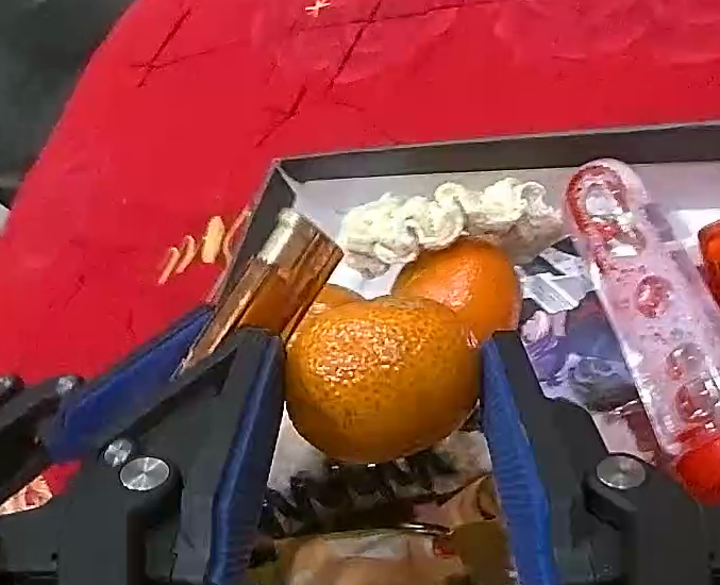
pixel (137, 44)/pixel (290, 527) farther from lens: Pixel (137, 44).
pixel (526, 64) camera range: 243 millimeters.
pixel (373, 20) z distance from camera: 318 millimeters.
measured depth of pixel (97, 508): 76 millimeters.
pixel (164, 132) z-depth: 386 millimeters.
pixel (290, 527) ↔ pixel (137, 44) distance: 429 millimeters.
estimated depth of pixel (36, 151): 1541 millimeters.
